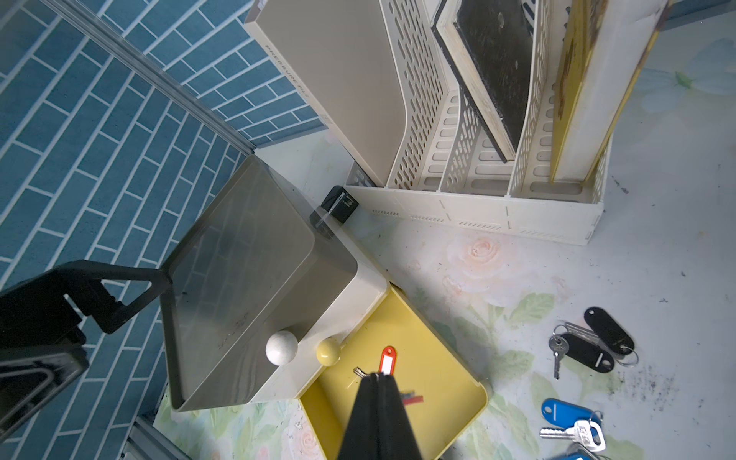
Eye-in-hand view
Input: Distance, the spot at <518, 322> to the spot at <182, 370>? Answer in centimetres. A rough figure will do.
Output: ~38cm
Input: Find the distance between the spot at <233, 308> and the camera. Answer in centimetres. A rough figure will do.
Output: ~25cm
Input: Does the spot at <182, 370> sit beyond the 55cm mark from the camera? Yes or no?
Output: No
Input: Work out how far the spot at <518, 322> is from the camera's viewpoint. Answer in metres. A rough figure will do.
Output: ~0.32m
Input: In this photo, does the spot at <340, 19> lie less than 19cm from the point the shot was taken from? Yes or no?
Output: No
